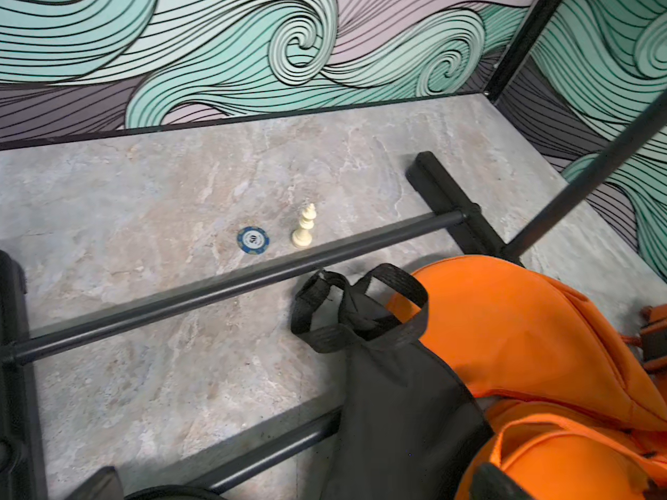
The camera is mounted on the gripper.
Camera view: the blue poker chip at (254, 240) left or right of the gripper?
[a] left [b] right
[a] left
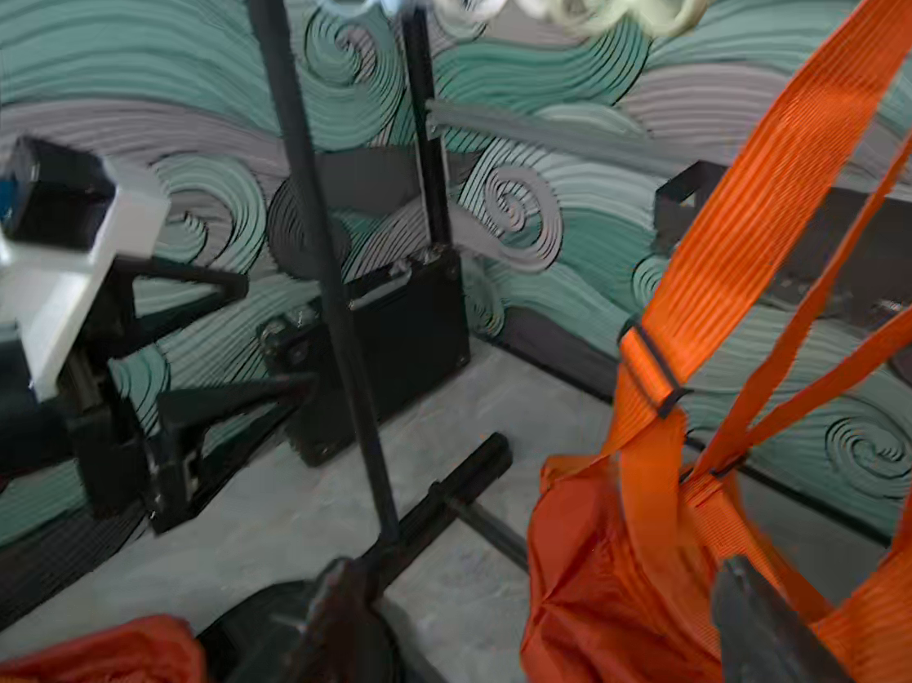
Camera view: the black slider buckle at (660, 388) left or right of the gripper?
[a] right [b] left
[a] right
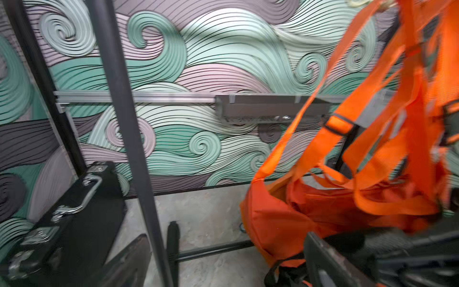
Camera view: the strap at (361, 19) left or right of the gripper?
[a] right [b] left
[a] right
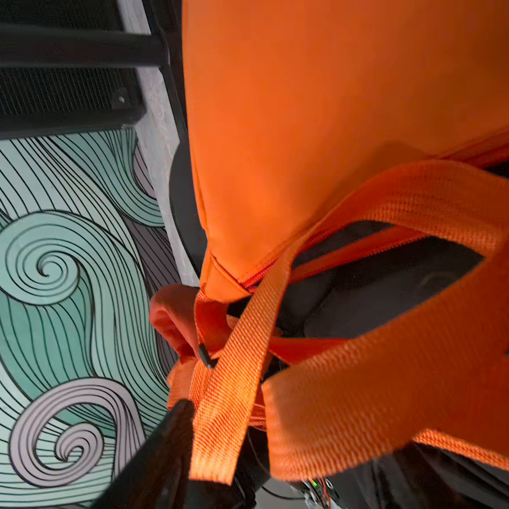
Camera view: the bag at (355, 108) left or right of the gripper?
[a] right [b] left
[a] right
